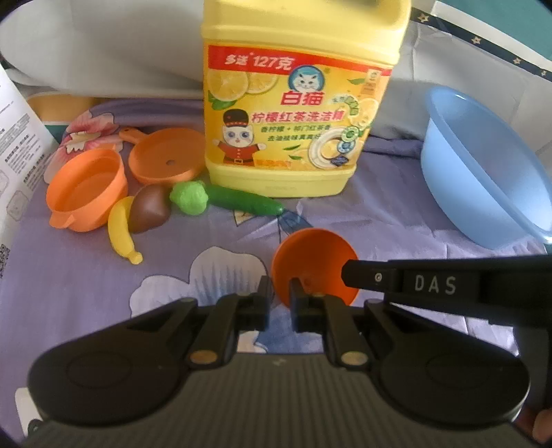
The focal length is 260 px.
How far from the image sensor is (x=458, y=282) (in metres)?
0.07

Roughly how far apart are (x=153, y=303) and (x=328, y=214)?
0.18 metres

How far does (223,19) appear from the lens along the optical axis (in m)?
0.12

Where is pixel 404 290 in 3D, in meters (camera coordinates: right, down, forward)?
(0.051, 0.028, 0.093)

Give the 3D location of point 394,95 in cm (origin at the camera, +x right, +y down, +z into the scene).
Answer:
(16.2, -17.6, 30.1)

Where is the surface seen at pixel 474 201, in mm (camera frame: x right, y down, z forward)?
(208, -21, 214)

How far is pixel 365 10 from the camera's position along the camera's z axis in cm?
12.9

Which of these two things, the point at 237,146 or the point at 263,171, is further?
the point at 263,171

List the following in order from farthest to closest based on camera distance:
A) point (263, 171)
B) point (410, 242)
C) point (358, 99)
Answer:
point (410, 242), point (263, 171), point (358, 99)

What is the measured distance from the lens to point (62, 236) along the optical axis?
192 mm

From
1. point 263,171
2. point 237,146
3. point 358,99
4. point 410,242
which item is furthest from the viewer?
point 410,242

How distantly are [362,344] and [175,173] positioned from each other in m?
0.23

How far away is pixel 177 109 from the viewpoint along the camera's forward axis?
26.4 cm

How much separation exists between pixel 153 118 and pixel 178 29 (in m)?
0.11

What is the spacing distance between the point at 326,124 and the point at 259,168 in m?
0.07

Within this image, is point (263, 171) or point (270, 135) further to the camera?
point (263, 171)

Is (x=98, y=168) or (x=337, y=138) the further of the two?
(x=98, y=168)

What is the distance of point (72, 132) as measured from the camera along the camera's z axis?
10.77 inches

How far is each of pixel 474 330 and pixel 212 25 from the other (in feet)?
1.13

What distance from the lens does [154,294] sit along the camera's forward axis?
0.18 meters

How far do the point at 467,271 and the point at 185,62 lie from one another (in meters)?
0.30

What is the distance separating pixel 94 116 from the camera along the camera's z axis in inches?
10.49

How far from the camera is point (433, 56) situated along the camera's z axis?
0.26 meters
